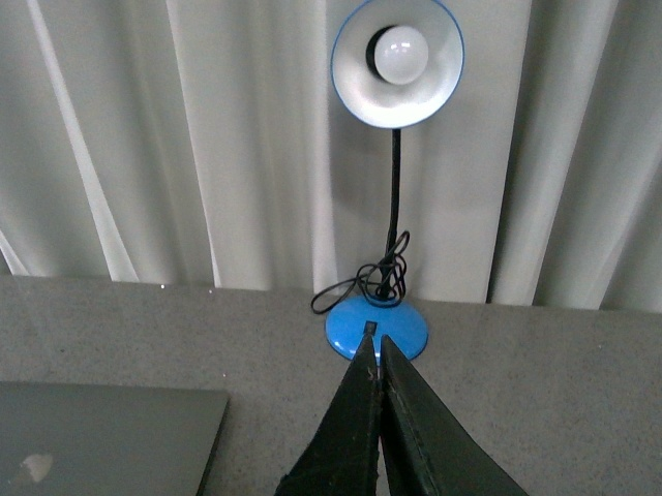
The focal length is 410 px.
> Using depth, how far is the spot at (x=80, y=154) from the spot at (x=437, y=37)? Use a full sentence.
The vector from the spot at (x=80, y=154) to the spot at (x=437, y=37) has a length of 18.6 inches.
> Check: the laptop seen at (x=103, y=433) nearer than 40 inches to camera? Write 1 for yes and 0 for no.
1
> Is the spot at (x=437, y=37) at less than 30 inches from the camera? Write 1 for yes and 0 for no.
1
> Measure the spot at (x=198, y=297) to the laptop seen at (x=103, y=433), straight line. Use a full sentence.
The distance from the spot at (x=198, y=297) to the laptop seen at (x=103, y=433) is 9.9 inches.
